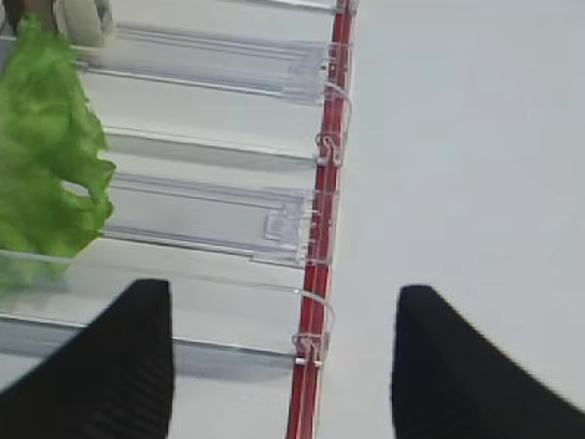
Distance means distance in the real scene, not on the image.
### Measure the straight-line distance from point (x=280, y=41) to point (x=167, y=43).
6.4 cm

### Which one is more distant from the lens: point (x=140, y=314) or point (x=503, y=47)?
point (x=503, y=47)

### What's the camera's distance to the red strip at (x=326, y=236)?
33.3 cm

